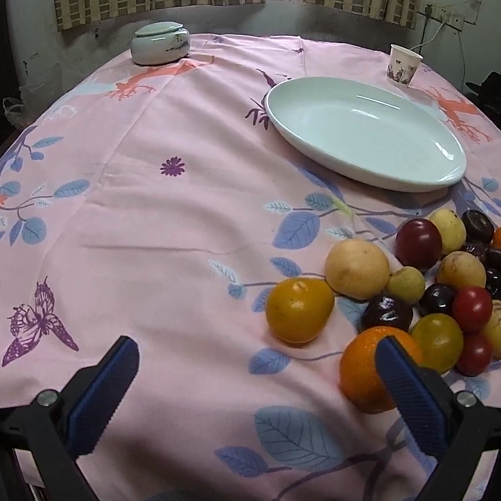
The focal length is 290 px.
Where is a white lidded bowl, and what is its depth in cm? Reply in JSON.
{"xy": [160, 43], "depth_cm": 46.3}
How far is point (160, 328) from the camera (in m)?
0.172
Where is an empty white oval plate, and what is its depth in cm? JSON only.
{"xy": [366, 132], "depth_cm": 32.5}
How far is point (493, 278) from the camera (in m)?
0.175
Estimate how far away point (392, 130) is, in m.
0.338
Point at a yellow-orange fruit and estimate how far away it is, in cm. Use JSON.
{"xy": [300, 309], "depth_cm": 15.4}
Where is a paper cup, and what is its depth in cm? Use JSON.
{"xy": [404, 64], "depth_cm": 43.7}
